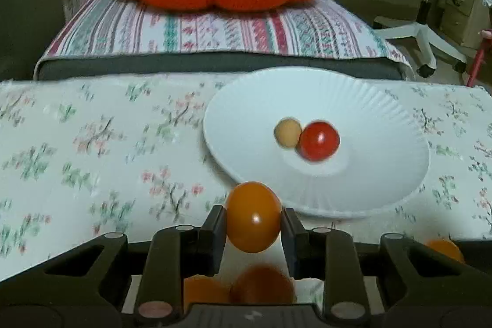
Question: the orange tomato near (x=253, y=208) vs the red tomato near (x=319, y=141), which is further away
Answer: The red tomato.

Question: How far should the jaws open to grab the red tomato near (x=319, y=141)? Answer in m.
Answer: Roughly 0.039 m.

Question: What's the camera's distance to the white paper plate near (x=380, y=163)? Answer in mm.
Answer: Roughly 295 mm.

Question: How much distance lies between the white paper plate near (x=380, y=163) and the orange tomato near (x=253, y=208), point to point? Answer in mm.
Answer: Roughly 192 mm.

